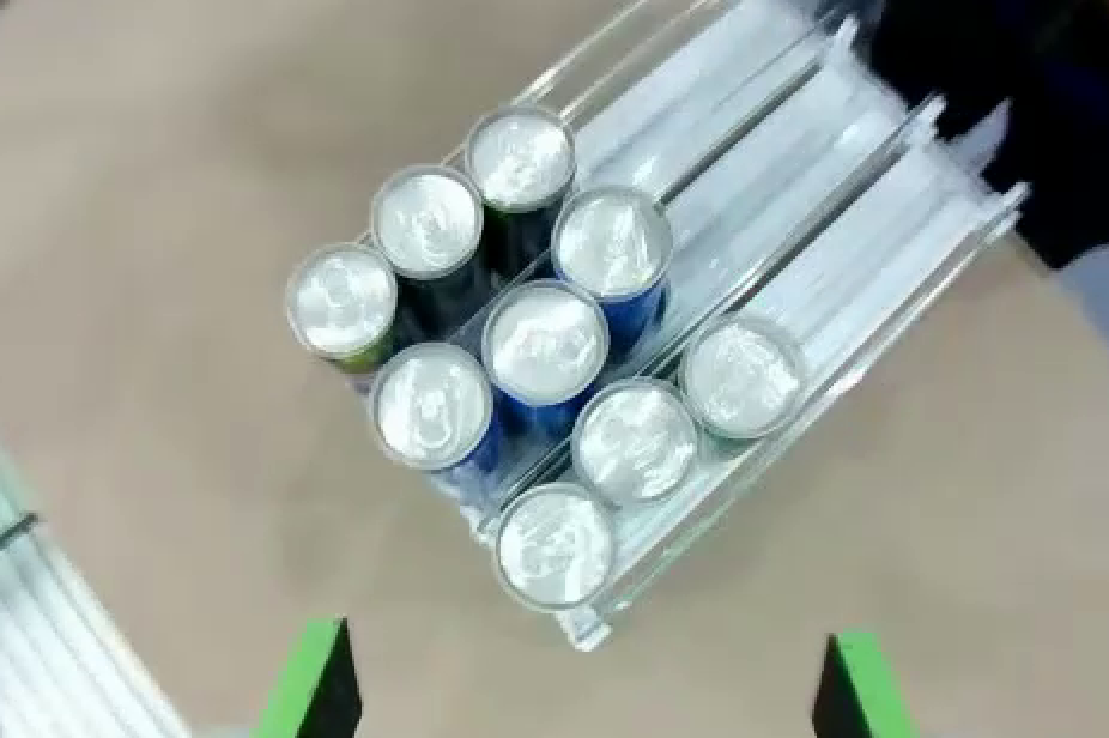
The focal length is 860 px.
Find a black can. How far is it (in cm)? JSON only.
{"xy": [427, 214], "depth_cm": 38.4}
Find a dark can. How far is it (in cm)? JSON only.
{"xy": [518, 154], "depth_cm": 38.7}
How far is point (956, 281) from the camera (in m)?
0.499
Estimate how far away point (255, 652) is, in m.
0.477
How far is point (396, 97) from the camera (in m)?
0.529
